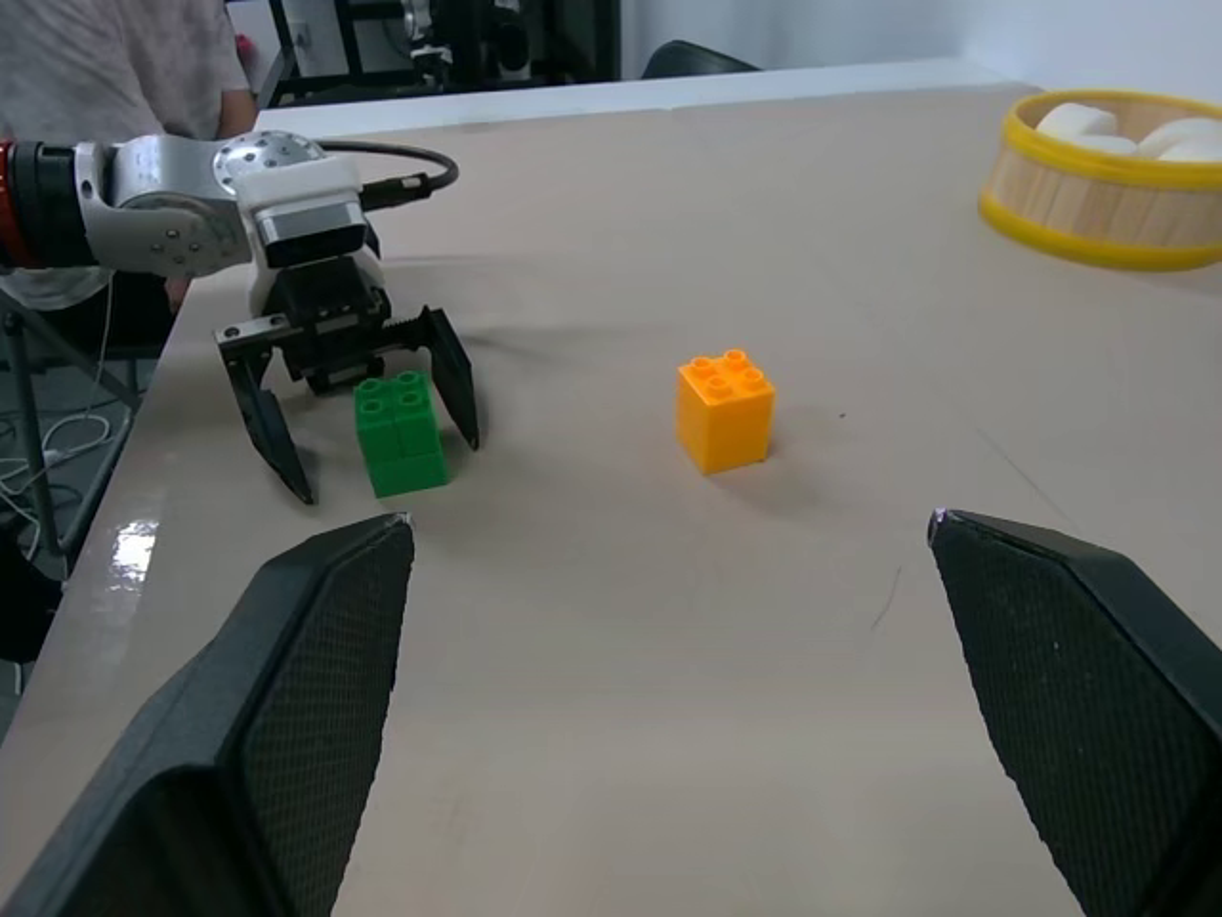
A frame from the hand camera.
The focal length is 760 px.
**Question:** Tell me if the orange-yellow studded cube is wider than 1.8 centimetres.
**Answer:** Yep

**Question:** Give me the range from the camera to the orange-yellow studded cube. [cm] No need to be exact. Write numbers in words.
**Answer:** Thirty-one centimetres

